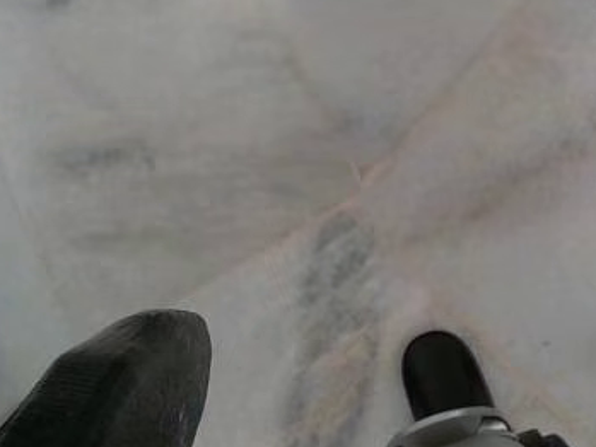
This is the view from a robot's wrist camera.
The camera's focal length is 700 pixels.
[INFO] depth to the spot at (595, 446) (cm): 58.0
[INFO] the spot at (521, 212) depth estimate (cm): 62.6
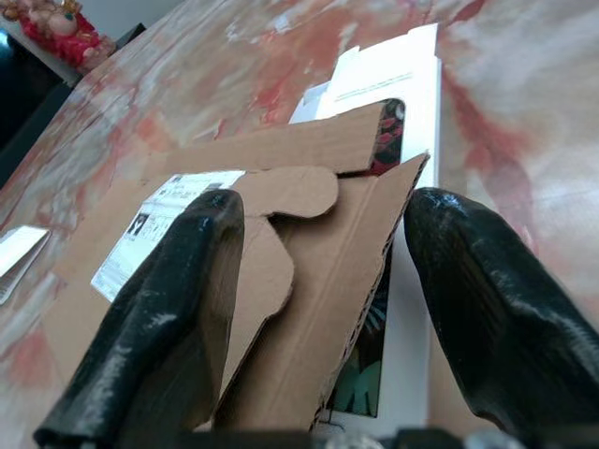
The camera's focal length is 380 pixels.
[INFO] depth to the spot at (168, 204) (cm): 22.1
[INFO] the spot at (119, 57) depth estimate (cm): 73.4
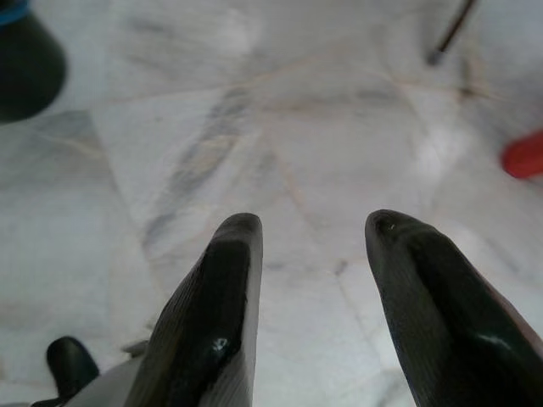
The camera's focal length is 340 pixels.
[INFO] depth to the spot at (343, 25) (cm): 81.3
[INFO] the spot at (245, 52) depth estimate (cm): 78.3
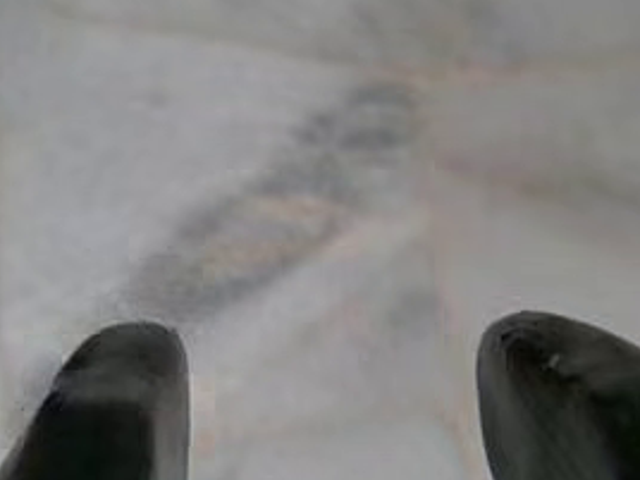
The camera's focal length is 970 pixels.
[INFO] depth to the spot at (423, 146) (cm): 73.6
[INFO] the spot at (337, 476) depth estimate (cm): 66.4
